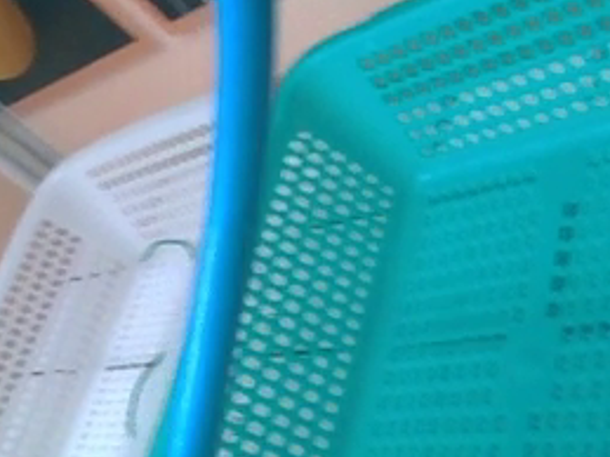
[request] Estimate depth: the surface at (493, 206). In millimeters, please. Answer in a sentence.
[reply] The camera is separated from the surface at (493, 206) by 553 millimeters.
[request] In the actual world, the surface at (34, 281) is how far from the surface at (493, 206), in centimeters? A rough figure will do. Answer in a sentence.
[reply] The straight-line distance between the surface at (34, 281) and the surface at (493, 206) is 37 centimeters.
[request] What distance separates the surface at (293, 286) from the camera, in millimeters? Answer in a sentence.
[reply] From the lens, the surface at (293, 286) is about 527 millimeters away.
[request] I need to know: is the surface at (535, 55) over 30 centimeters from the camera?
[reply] yes
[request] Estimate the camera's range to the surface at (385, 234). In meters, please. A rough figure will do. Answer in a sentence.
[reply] Along the camera's viewing axis, the surface at (385, 234) is 0.58 meters out.
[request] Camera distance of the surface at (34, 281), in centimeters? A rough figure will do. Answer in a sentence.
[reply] The camera sees the surface at (34, 281) at a depth of 72 centimeters.
